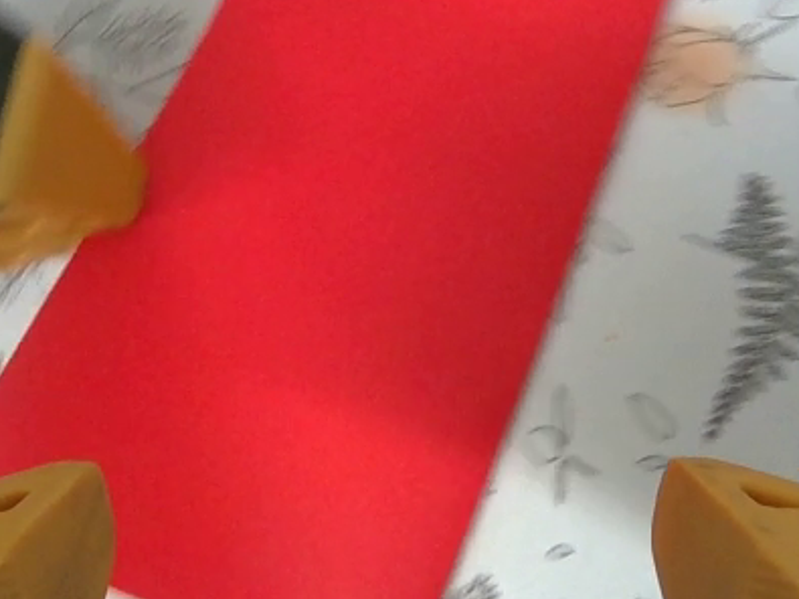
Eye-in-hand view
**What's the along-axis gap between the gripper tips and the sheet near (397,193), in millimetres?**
~87mm.

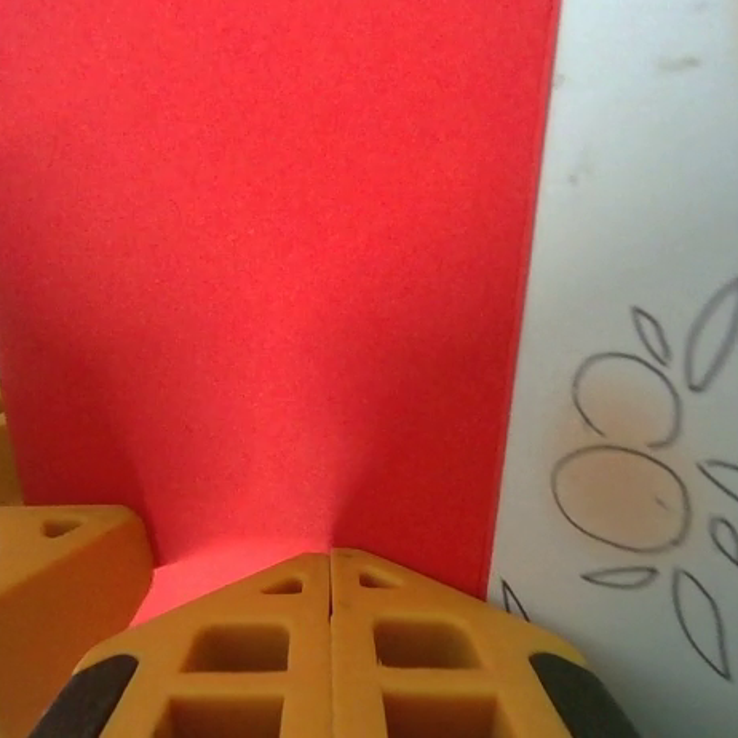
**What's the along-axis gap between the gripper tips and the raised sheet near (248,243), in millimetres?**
~11mm.

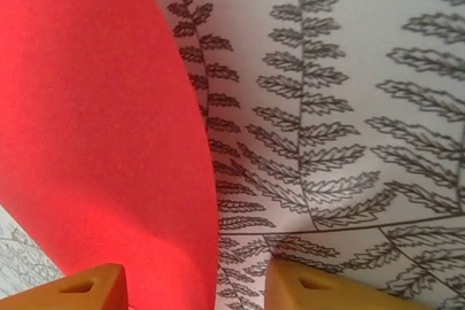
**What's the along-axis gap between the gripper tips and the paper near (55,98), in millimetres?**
~18mm.

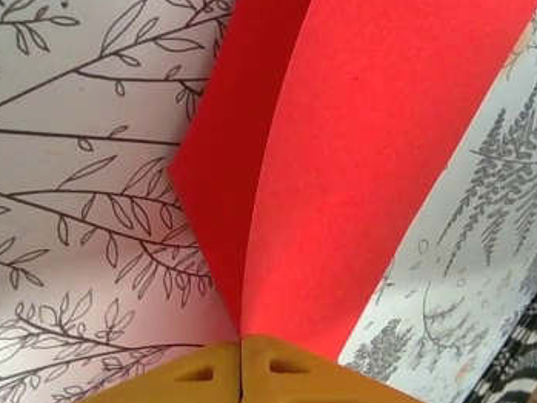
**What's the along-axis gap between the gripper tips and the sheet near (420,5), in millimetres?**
~45mm.

